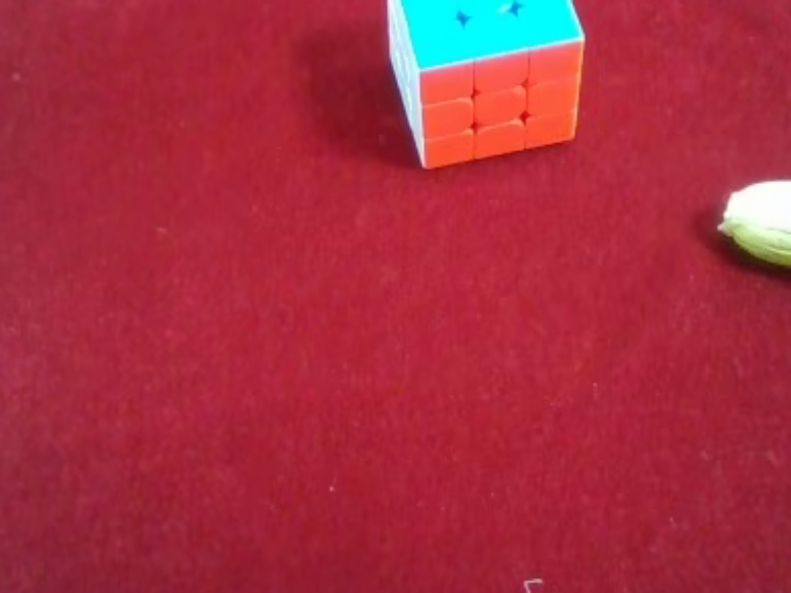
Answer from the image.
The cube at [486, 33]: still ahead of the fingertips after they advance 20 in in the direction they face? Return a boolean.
False
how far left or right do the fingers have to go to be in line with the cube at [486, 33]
Right 1.3 in.
